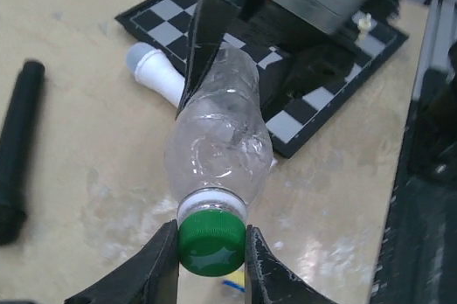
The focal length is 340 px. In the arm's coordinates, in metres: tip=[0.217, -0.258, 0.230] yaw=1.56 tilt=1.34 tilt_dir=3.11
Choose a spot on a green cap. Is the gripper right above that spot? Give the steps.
Green cap: at (211, 234)
Spot straight below the gripper: (211, 231)
Gap right in the image: about -0.001 m
Gap up in the image: about -0.006 m
Image right, in the arm's axes = (cos(yaw), sin(yaw)) = (cos(1.56), sin(1.56)) = (0.011, 1.000)
Image up, in the arm's axes = (-sin(yaw), cos(yaw)) = (-1.000, 0.011)
Move = gap right * image right + gap up * image up = -0.001 * (0.011, 1.000) + (-0.006) * (-1.000, 0.011) = (0.006, -0.001) m
New position = tip + move = (0.217, -0.258) + (0.006, -0.001) = (0.223, -0.259) m
Length of the move = sqrt(0.006^2 + (-0.001)^2) = 0.006 m
Lined up (within 0.02 m)? 0.006 < 0.02, so yes
